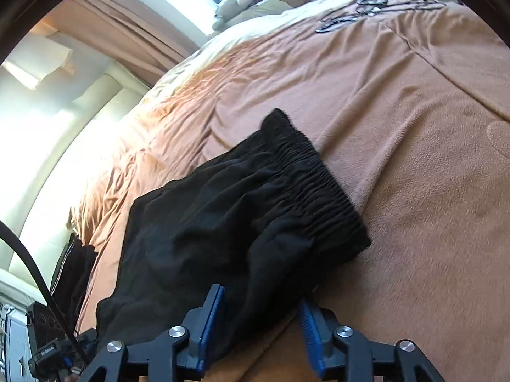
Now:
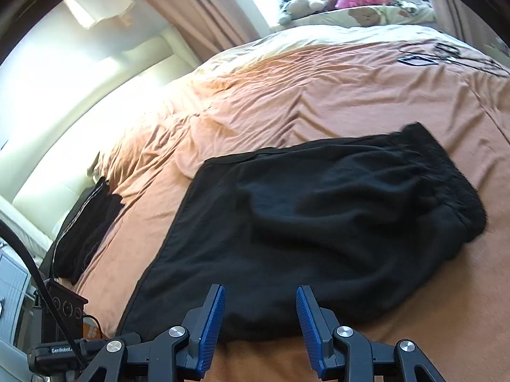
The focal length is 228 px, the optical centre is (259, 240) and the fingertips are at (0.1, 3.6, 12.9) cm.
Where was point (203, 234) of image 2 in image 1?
[143, 270]
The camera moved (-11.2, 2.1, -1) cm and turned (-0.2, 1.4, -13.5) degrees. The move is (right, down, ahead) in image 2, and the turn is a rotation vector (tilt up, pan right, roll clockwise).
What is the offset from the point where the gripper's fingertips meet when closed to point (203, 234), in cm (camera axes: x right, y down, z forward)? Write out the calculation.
Match in image 1: (143, 270)
Lens distortion: too large to triangulate
Depth ≈ 26.6 cm
Right of the camera ≈ -6.7 cm
Down from the camera ≈ -0.7 cm
Offset = (right, down, depth) - fingertips = (-6.7, -0.7, 26.6) - (0.1, 3.6, 12.9) = (-6.8, -4.3, 13.7) cm
Between the fingers? no
